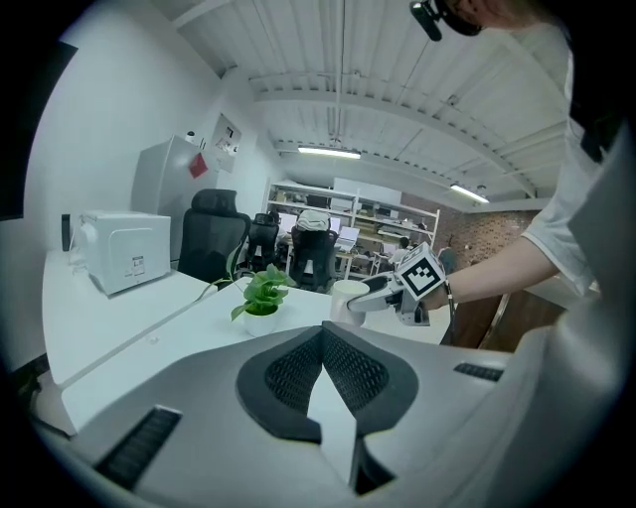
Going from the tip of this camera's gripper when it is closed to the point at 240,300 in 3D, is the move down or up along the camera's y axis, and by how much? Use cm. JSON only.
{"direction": "down", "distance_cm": 13.4}

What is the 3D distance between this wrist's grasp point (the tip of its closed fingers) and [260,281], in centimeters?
31.0

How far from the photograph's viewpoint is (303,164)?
3.49 meters

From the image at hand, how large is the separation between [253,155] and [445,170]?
392.2 centimetres

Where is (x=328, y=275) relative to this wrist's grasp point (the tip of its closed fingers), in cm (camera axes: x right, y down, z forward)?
(10.1, 24.4, 166.9)

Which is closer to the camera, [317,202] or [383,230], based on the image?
[383,230]

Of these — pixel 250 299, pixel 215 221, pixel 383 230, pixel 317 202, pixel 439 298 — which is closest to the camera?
pixel 439 298

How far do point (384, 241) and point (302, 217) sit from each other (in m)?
2.17

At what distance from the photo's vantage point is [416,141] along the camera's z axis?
2.01 meters

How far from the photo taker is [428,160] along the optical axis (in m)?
2.42

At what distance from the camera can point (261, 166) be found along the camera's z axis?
264.4 cm

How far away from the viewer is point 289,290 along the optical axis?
690mm

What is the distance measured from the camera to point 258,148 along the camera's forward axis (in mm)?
2312

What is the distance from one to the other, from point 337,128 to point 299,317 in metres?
3.03

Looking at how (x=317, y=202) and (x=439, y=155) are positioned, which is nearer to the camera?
(x=439, y=155)

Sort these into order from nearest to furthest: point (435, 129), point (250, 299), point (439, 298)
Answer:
point (439, 298), point (250, 299), point (435, 129)

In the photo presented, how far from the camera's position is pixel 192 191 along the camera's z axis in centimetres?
86.4

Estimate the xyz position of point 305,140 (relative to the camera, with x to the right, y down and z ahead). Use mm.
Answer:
(-299, -2401, 2836)

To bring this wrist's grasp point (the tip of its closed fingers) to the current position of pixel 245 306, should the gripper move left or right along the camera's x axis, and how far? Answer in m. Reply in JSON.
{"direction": "left", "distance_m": 0.189}

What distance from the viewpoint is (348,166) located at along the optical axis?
3.37 meters

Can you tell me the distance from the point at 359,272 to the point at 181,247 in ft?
10.60

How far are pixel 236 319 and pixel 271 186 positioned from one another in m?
3.39

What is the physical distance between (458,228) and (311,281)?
5041mm

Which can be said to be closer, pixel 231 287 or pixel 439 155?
pixel 231 287

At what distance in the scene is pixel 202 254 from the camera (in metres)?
0.83

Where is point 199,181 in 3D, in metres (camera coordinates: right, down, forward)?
(-0.902, -0.524, 0.895)

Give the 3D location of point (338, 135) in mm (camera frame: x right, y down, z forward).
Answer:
(365, -2224, 2472)
